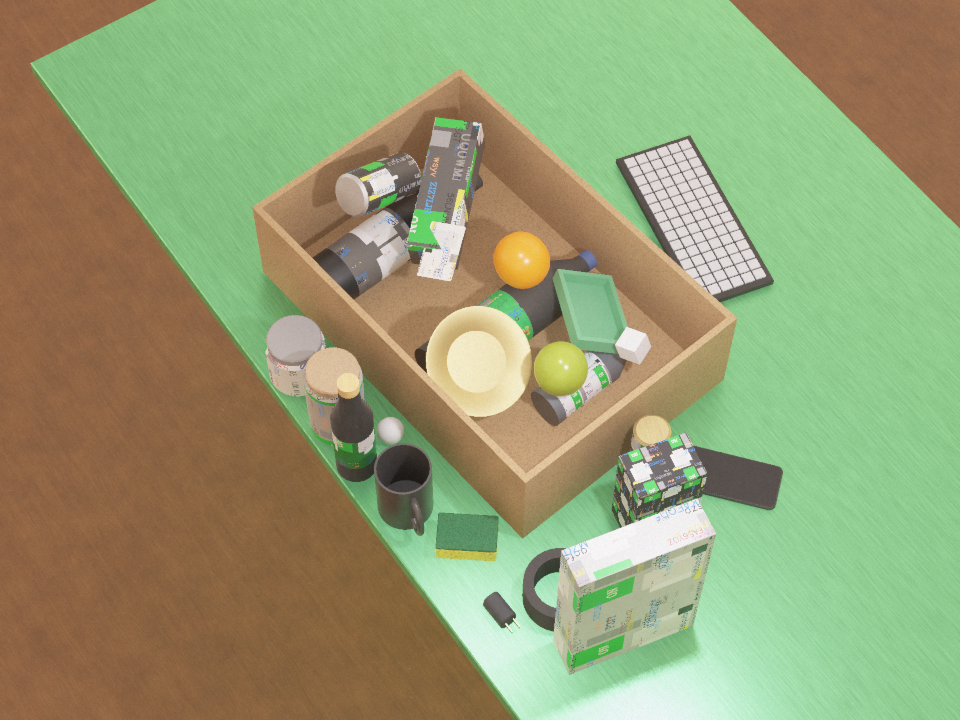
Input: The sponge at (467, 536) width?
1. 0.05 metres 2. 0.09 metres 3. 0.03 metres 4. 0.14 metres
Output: 2
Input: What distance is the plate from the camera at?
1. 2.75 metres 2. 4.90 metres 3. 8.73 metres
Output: 1
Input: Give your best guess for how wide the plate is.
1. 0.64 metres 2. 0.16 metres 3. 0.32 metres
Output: 2
